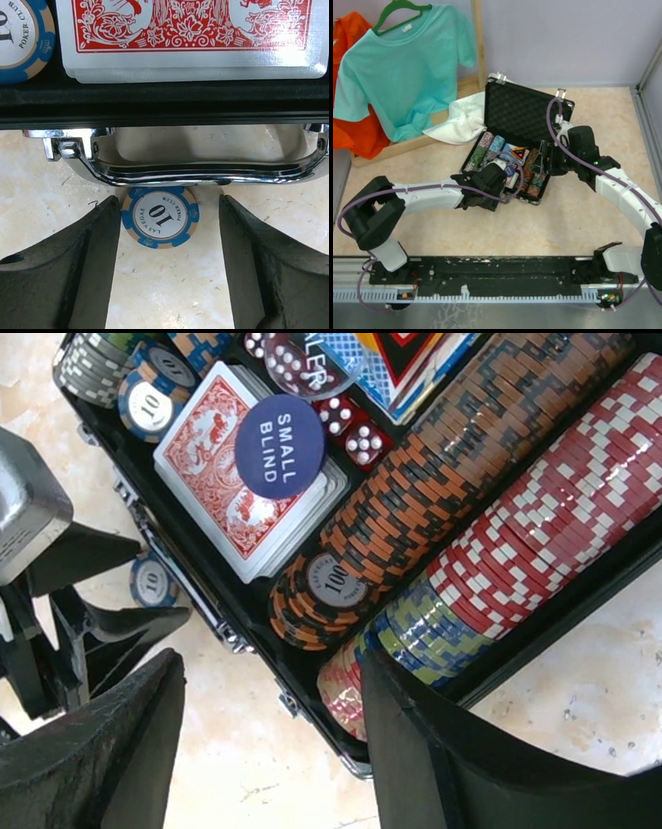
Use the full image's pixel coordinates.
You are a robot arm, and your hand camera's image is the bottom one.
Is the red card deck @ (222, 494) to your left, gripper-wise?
yes

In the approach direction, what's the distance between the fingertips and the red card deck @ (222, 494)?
13.1 cm

